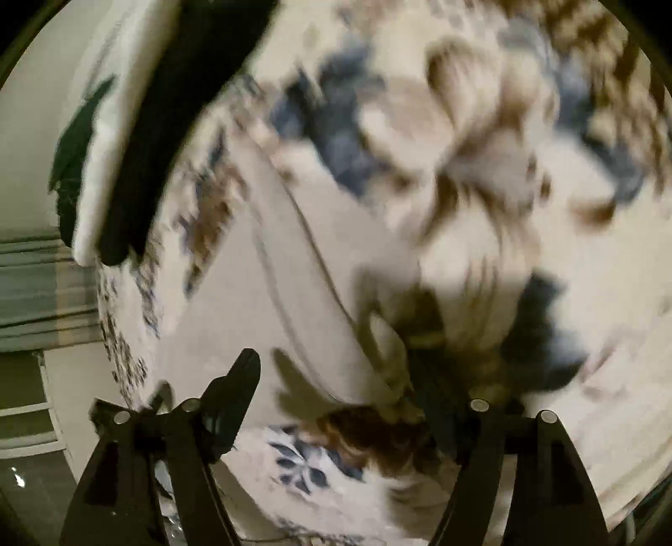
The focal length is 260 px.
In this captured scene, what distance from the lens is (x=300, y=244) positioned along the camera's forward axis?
6.81 inches

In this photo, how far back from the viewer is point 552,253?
3.64 inches

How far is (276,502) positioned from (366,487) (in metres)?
0.17

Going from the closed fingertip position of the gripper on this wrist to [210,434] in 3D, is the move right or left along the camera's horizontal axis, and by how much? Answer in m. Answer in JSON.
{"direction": "left", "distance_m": 0.041}

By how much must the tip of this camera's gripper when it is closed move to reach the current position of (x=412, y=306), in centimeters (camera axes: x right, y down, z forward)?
(4.4, -2.4, 1.0)

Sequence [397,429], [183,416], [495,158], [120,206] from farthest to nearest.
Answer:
[120,206] → [397,429] → [495,158] → [183,416]

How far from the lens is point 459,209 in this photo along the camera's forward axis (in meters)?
0.12

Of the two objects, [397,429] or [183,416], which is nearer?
[183,416]

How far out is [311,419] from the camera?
0.621 feet

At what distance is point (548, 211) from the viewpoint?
91mm

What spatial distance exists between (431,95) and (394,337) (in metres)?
0.14

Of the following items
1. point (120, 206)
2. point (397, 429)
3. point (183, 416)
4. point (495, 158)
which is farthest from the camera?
point (120, 206)

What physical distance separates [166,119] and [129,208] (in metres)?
0.17

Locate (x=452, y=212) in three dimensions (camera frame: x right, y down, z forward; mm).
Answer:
(62, -37, 119)

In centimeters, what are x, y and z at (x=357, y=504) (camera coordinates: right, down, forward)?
(2.2, 19.4, 16.6)

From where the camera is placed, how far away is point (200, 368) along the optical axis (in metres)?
0.28

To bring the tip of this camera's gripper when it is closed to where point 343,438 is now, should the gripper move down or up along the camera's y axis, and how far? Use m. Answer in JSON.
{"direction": "down", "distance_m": 0.081}

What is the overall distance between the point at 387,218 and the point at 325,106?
9.5 centimetres

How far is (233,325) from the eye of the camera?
0.23 metres

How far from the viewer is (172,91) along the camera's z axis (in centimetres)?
20.7

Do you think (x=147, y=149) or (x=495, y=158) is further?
(x=147, y=149)

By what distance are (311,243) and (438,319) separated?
0.09m

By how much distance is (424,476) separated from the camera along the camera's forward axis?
13.5 centimetres

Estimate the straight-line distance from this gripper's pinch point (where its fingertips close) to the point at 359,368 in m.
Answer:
0.04

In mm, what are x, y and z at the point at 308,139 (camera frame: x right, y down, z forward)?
(-17, -103, 161)

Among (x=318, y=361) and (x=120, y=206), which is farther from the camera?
(x=120, y=206)

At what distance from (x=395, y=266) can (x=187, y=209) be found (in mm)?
265
